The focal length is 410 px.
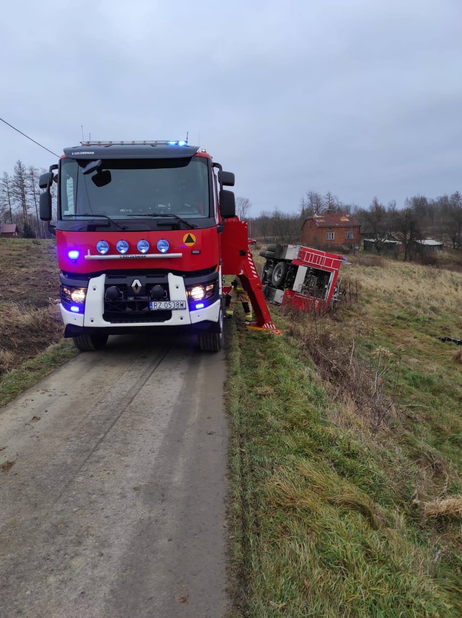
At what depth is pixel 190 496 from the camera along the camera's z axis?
3086 millimetres

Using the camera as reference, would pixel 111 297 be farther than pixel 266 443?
Yes

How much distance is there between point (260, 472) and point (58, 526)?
1518 millimetres

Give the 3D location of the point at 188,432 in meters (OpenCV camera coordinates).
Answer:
(-0.43, 1.23, 4.14)

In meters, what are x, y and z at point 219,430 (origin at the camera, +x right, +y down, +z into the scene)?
(-0.12, 1.22, 4.13)

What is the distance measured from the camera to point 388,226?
53.2 meters

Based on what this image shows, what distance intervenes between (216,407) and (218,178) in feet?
11.7

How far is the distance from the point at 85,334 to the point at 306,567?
4.93 meters

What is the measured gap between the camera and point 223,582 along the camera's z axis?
7.54ft

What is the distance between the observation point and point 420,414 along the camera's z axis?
6834mm

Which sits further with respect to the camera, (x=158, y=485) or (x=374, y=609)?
(x=158, y=485)

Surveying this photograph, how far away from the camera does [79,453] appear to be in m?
3.68

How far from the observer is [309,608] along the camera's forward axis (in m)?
2.07

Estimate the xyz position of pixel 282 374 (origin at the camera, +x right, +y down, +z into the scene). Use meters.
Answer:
(0.70, 0.90, 5.66)

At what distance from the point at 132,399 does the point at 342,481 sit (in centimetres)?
272

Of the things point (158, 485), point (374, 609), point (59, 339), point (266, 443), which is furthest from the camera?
point (59, 339)

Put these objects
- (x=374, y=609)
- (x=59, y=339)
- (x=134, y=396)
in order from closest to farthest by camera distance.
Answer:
(x=374, y=609) → (x=134, y=396) → (x=59, y=339)

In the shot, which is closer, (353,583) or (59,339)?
(353,583)

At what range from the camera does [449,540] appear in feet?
9.22

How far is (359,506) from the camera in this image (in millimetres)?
2906

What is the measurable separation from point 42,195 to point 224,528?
529cm

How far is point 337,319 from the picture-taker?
47.2 ft

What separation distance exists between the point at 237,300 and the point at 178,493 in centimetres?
1048
